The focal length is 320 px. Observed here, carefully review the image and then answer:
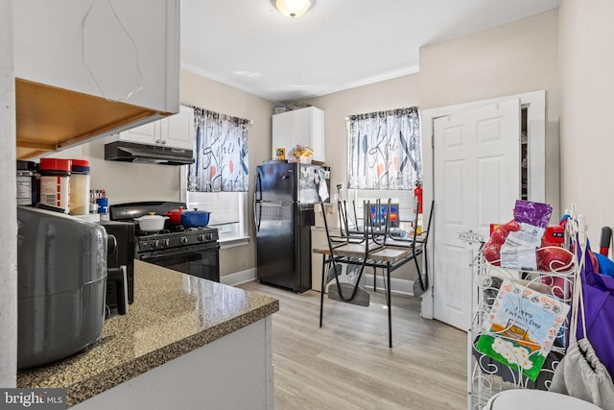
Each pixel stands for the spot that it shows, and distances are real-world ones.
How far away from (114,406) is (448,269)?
9.24 feet

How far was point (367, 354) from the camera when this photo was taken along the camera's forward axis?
239cm

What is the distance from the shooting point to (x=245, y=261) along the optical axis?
4.38 meters

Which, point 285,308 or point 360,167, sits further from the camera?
point 360,167

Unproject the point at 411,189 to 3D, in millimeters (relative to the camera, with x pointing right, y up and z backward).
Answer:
(1220, 180, -3779)

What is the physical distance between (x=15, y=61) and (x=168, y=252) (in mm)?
2714

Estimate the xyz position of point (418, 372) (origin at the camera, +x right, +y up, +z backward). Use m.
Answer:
(0.75, -1.11, -2.15)

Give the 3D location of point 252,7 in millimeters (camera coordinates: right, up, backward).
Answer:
(-427, 1556, -2537)

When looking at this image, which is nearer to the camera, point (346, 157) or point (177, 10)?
point (177, 10)

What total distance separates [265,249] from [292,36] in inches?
97.8

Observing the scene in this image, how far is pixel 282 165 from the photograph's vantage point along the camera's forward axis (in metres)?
3.97

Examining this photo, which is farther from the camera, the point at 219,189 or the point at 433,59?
the point at 219,189

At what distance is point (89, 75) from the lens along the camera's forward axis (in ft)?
1.81

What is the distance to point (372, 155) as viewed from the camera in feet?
13.3

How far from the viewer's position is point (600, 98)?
1.36m

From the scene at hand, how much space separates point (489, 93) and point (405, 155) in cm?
113

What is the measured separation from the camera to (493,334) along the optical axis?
968 millimetres

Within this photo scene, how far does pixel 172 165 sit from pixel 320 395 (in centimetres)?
281

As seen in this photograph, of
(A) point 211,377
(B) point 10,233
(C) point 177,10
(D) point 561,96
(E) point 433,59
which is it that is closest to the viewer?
(B) point 10,233

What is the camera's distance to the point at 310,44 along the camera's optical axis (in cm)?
314

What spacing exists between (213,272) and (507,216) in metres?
2.79

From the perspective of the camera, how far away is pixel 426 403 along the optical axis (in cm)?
183

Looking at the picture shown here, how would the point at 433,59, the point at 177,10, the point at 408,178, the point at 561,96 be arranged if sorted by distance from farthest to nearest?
1. the point at 408,178
2. the point at 433,59
3. the point at 561,96
4. the point at 177,10
